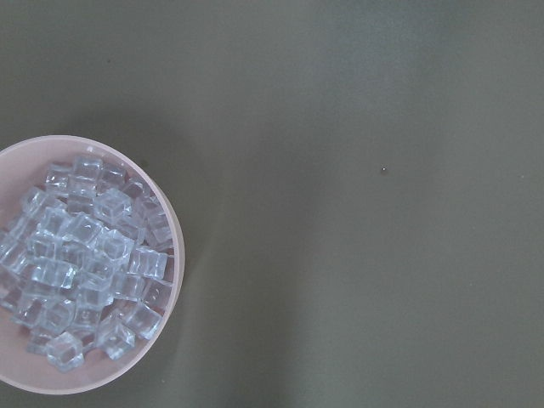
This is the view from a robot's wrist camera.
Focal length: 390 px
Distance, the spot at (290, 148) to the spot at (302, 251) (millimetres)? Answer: Around 101 mm.
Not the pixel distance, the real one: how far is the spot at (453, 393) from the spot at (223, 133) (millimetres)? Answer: Around 327 mm.
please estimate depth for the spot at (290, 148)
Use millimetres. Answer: Around 385 mm.
